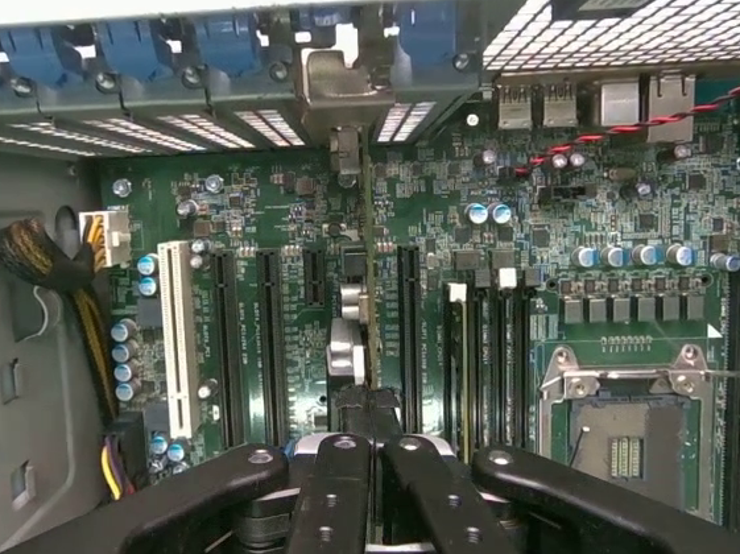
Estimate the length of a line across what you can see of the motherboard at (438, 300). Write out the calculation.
True size ≈ 27.4 cm
Opposite edges: (110, 285), (728, 315)
Size in pixels = √((728 - 110)² + (315 - 285)²) = 619 px
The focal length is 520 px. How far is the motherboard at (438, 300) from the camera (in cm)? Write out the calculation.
Depth = focal length · true size / size in pixels = 520 · 27.4 / 619 = 23.0 cm
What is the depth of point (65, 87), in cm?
11.8
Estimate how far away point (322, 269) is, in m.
0.226
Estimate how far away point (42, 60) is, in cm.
10.8
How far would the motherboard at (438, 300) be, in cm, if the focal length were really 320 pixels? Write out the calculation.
Depth = focal length · true size / size in pixels = 320 · 27.4 / 619 = 14.2 cm
